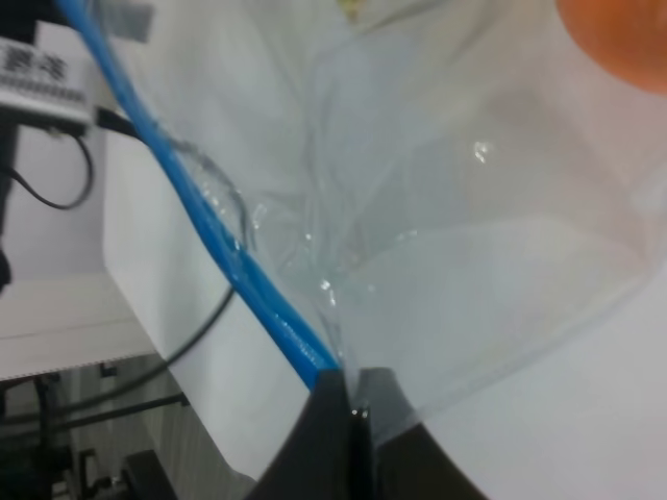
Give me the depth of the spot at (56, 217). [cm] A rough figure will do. 71 centimetres
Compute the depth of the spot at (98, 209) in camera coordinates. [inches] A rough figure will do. 29 inches
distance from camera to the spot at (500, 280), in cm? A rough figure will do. 27 centimetres
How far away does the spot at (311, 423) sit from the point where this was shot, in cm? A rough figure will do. 9 centimetres
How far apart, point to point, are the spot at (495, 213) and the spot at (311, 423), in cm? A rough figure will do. 20 centimetres
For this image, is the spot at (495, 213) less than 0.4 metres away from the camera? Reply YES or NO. YES
